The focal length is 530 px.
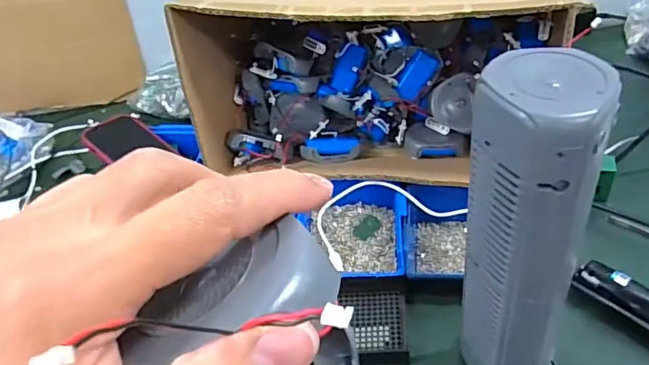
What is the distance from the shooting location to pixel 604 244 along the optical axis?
61.4 centimetres

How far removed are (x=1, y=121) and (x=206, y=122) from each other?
360mm

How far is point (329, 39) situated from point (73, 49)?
67.1 cm

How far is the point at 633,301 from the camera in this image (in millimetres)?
504

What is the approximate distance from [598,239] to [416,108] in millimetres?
283

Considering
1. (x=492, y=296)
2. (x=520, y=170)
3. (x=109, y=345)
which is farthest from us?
(x=492, y=296)

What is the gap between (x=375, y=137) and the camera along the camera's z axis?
73.5 centimetres

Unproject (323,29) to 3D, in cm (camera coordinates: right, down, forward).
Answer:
(0.1, -21.4, 74.6)

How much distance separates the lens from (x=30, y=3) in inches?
42.66

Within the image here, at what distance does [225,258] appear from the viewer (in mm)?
180

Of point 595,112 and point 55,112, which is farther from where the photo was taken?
point 55,112

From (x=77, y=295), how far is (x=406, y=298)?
0.456 metres

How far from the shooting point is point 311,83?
28.30 inches

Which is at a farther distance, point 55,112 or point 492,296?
point 55,112

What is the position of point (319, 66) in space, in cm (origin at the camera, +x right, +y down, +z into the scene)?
(-0.6, -16.4, 75.1)

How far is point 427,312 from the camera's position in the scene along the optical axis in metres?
0.555

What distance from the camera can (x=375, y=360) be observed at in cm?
52.8

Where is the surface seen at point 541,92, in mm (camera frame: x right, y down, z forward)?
(125, -52, 297)

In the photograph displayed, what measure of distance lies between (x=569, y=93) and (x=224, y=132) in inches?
18.54

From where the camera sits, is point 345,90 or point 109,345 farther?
point 345,90

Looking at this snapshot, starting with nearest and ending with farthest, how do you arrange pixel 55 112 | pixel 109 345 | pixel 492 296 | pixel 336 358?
pixel 109 345 → pixel 336 358 → pixel 492 296 → pixel 55 112

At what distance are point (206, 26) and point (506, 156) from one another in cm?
45.4

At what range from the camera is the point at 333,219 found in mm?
639
